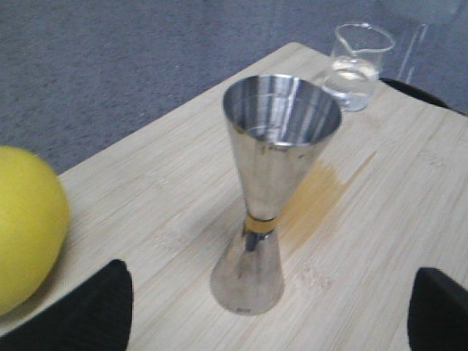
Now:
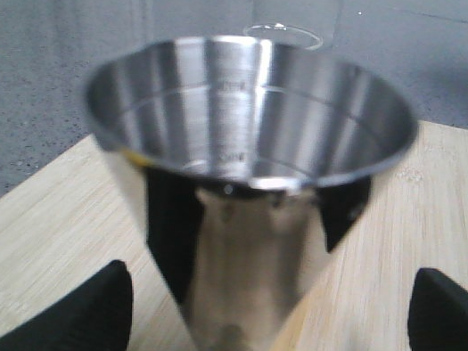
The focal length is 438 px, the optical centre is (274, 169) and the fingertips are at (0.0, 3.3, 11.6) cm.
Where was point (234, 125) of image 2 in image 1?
[278, 112]
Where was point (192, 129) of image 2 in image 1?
[260, 112]
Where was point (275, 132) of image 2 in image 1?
[294, 117]
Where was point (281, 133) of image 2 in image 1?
[296, 118]
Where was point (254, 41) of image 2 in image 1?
[291, 77]
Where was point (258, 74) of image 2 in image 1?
[291, 91]
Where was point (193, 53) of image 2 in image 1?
[265, 80]
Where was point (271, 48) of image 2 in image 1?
[297, 82]
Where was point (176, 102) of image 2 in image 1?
[255, 100]
